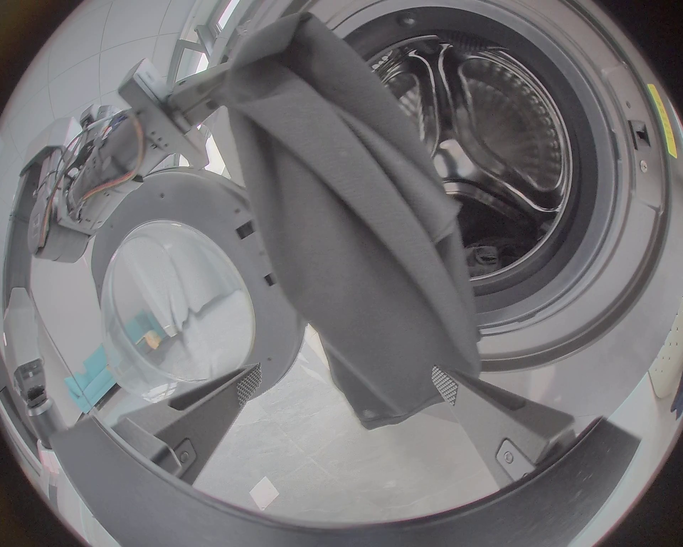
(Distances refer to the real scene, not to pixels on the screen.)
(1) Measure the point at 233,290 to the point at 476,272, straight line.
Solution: 35.2 centimetres
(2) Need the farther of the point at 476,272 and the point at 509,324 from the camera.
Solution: The point at 476,272
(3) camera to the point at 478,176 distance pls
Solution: 28.5 centimetres
